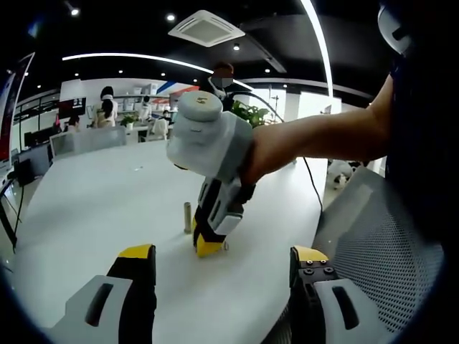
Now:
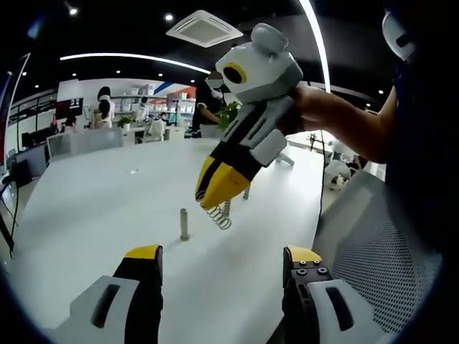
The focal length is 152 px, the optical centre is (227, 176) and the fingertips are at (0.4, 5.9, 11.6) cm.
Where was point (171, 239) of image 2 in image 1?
[174, 232]
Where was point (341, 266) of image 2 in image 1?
[342, 261]
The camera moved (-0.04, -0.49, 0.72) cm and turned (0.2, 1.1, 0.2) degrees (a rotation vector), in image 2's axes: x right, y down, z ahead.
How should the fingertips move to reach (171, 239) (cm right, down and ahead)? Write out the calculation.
Same point in image 1: (174, 232)
Lens distortion: too large to triangulate
Estimated depth ≈ 23.4 cm
Right of the camera ≈ -9.5 cm
Down from the camera ≈ 10.7 cm
From the fingertips = (right, down, depth) - fingertips = (-9.5, 10.7, 23.4) - (0.4, 5.9, 11.6) = (-9.9, 4.8, 11.8) cm
Between the fingers? no
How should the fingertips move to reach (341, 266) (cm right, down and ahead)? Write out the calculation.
Same point in image 1: (342, 261)
Lens distortion: too large to triangulate
Estimated depth ≈ 15.1 cm
Right of the camera ≈ 17.4 cm
Down from the camera ≈ 13.6 cm
From the fingertips = (right, down, depth) - fingertips = (17.4, 13.6, 15.1) - (0.4, 5.9, 11.6) = (17.0, 7.7, 3.5) cm
Between the fingers? no
